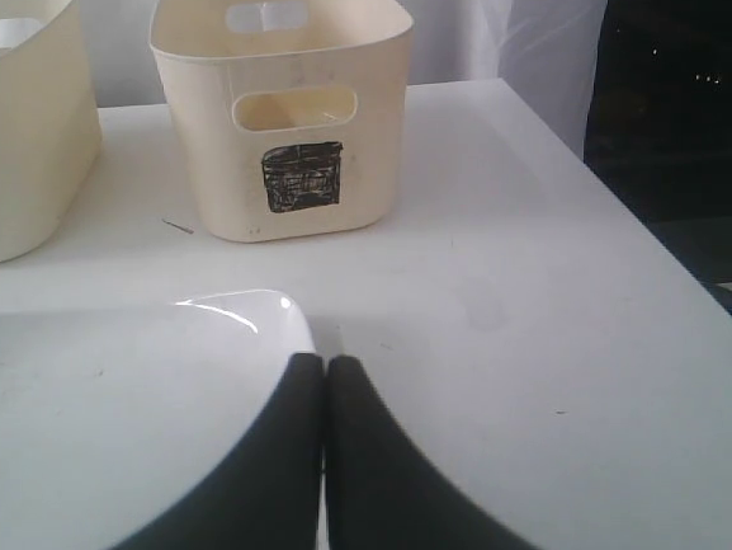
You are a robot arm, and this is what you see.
Q1. remaining fingertip advance to the plate @ (70,423)?
A1. 17.4 cm

Q2. For the gripper to line up with the plate @ (70,423), what vertical move in the gripper's own frame is needed?
A2. Down: 14.0 cm

Q3. In this picture, the plate @ (70,423) is left of the gripper or right?
A3. Left

